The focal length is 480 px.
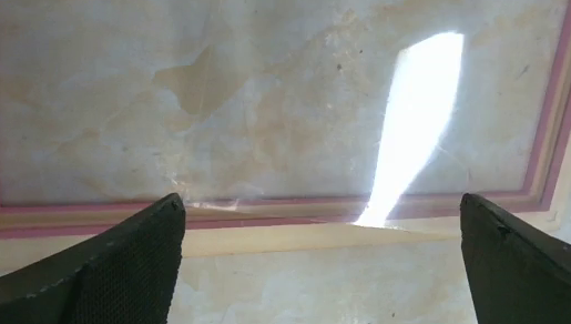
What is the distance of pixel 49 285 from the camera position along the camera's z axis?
83 millimetres

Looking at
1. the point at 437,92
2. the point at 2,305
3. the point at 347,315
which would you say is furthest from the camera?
the point at 347,315

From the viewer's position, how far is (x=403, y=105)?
0.259 meters

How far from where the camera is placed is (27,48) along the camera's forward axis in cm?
20.0

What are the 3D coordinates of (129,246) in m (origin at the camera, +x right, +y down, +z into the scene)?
(-0.033, 0.018, 0.106)

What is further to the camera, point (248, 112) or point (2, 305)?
point (248, 112)

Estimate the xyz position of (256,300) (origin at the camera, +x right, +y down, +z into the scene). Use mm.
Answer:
(-15, 77, 273)

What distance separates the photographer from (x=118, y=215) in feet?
0.745

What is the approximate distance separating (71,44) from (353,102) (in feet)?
0.438

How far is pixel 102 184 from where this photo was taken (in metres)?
0.226

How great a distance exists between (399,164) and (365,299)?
88 millimetres

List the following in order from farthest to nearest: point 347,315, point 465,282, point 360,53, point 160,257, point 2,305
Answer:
point 465,282, point 347,315, point 360,53, point 160,257, point 2,305

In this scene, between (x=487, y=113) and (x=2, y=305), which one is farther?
(x=487, y=113)

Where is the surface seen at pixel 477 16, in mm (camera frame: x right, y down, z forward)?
(106, -80, 253)

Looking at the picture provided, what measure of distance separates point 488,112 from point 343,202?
0.340 feet

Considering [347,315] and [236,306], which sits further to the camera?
[347,315]

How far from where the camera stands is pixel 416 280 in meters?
0.304

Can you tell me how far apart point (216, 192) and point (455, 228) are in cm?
15.2

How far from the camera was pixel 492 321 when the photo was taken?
0.113 meters

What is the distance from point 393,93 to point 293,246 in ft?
0.320

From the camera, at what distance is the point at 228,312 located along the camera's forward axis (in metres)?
0.270

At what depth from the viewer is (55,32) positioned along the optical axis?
20.1cm
